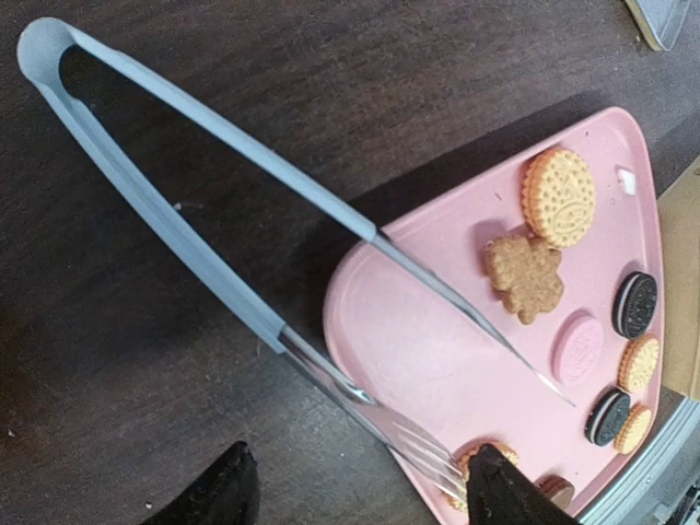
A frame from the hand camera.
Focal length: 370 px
In this photo, the way the edge-on pink cookie near (580, 345) must go, left or right, to reach the pink tray near (395, 336) is left.
The pink tray near (395, 336), compared to the tan cookie near (521, 265), appears on the left side in the image.
The answer for where the edge-on pink cookie near (580, 345) is vertically in the image relative to the tan cookie near (521, 265) is down.
